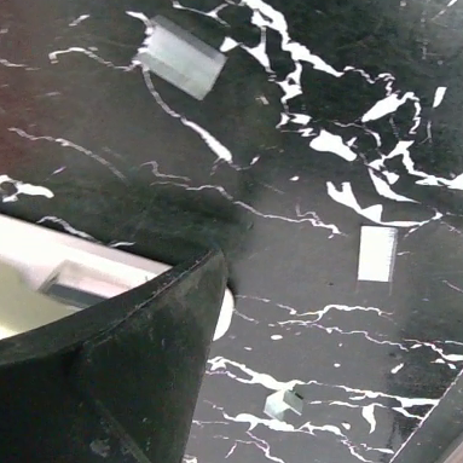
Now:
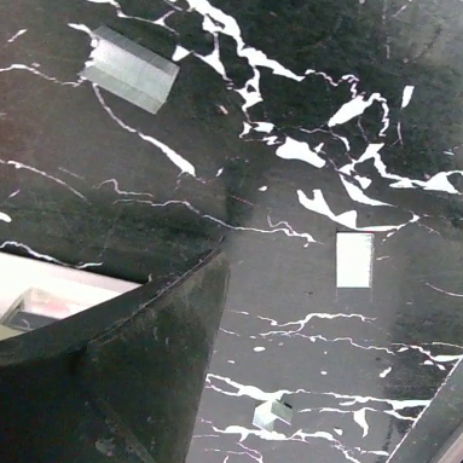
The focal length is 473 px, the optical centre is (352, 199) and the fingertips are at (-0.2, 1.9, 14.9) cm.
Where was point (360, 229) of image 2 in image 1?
[384, 223]
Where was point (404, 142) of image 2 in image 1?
[433, 140]
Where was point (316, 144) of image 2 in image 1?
[348, 138]
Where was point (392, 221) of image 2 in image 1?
[415, 217]
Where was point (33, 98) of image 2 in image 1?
[86, 80]
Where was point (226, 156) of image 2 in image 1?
[262, 145]
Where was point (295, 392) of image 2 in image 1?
[307, 383]
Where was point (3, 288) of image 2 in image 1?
[40, 260]
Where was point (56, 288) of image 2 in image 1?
[89, 264]
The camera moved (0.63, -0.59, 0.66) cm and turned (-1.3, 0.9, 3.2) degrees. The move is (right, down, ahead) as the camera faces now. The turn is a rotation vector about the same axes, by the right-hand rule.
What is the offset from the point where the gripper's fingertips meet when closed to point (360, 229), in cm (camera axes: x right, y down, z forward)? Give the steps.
Match in image 1: (384, 223)
Lens distortion: small
Corrected for the turn = (384, 223) rotated by (1.3, -0.9, -3.2) degrees = (378, 211)
Shift in x = 378 - 360 = 18 px
Pixels from centre = 378 - 352 = 26 px
Depth = (focal length * move right - pixels from centre * move ahead) / shift = (473 * 0.63 - 26 * 0.66) / 18 = (297.99 - 17.16) / 18 = 280.83 / 18 = 15.6 cm
Right of the camera = (x - centre x) * depth / focal length = (360 - 352) * 15.6 / 473 = 0.3 cm
Down from the camera = (y - centre y) * depth / focal length = (229 - 199) * 15.6 / 473 = 1.0 cm
From the fingertips = (right, down, depth) - fingertips = (0.3, 1.0, 15.6) - (-0.2, 1.9, 14.9) = (0.5, -0.9, 0.7) cm
If I closed now, would that point be between the fingertips? maybe
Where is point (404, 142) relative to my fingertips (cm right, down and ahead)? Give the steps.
Match in image 1: (433, 140)
Lens distortion: small
Corrected for the turn = (433, 140) rotated by (1.3, -0.9, -3.2) degrees = (422, 125)
Shift in x = 422 - 404 = 18 px
Pixels from centre = 422 - 352 = 70 px
Depth = (focal length * move right - pixels from centre * move ahead) / shift = (473 * 0.63 - 70 * 0.66) / 18 = (297.99 - 46.2) / 18 = 251.79 / 18 = 14.0 cm
Right of the camera = (x - centre x) * depth / focal length = (404 - 352) * 14.0 / 473 = 1.5 cm
Down from the camera = (y - centre y) * depth / focal length = (142 - 199) * 14.0 / 473 = -1.7 cm
From the fingertips = (right, down, depth) - fingertips = (1.5, -1.7, 14.0) - (-0.2, 1.9, 14.9) = (1.7, -3.6, -0.9) cm
If I closed now, would that point be between the fingertips? no
